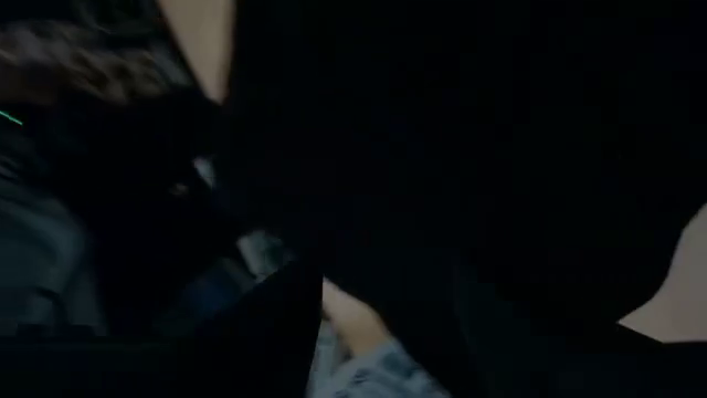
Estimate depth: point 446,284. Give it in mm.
About 213 mm.
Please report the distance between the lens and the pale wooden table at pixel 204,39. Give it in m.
About 0.280 m.
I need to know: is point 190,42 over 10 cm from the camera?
Yes.
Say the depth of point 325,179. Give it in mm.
About 250 mm.
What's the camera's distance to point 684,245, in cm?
About 13.1 cm.
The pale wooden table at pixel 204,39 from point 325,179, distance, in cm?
About 15.2 cm.
